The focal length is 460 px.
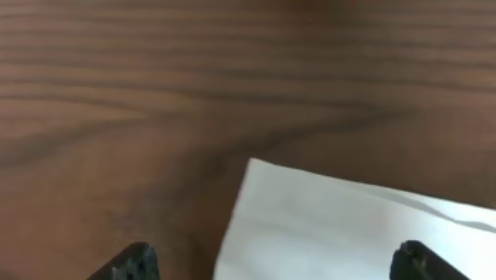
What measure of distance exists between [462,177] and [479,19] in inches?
2.74

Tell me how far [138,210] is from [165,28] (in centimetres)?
7.5

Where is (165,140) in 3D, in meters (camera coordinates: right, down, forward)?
(-0.031, 0.000, 0.179)

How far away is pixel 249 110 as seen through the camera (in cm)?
18.0

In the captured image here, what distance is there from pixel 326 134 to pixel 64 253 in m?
0.103

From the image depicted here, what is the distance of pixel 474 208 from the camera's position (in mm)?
163

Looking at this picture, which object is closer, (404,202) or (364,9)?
(404,202)

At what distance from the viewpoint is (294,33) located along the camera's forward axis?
189 millimetres

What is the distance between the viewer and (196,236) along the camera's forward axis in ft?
0.550

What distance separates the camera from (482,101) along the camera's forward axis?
0.572 feet

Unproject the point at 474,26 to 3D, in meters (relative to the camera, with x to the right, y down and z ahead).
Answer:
(0.095, -0.048, 0.184)

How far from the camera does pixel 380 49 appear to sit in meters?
0.184

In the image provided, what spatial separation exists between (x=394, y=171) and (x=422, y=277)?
92mm

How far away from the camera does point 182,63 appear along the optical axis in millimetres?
188

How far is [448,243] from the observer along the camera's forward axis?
0.527ft

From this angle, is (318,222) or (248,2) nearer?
(318,222)

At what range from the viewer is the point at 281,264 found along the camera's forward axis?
6.42 inches

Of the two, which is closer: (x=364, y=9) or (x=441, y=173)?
(x=441, y=173)

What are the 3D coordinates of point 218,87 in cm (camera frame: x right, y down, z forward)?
(-1.2, -2.1, 18.4)

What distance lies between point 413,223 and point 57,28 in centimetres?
16.3
